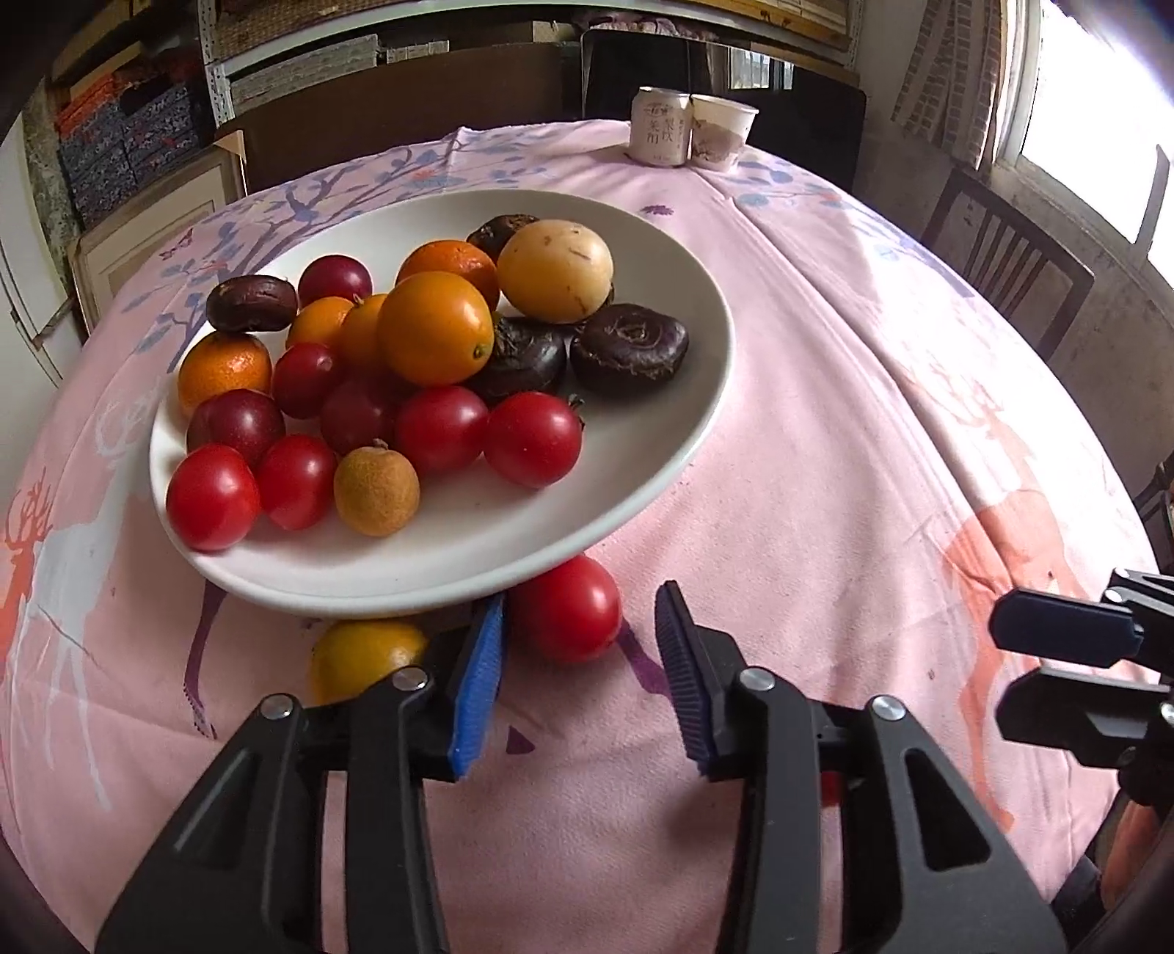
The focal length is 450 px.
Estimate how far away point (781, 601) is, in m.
0.135
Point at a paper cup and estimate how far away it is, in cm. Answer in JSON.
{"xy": [723, 132], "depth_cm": 35.4}
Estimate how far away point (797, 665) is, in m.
0.122
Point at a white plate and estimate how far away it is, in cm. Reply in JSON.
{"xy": [660, 470], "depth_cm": 11.9}
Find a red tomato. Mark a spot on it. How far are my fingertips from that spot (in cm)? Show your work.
Where the fingertips would meet: pixel (580, 601), depth ≈ 13.1 cm
Red tomato: pixel (569, 609), depth ≈ 11.0 cm
Ahead = object depth - fingertip depth = 11.0 - 13.1 = -2.1 cm
Right of the fingertips ≈ -0.3 cm
Down from the fingertips ≈ -0.3 cm
Straight-line distance = √(ahead² + right² + down²) = √((-2.1)² + (-0.3)² + (-0.3)²) = 2.1 cm
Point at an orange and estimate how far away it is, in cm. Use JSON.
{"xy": [364, 657], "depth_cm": 9.0}
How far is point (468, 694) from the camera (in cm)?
7.7
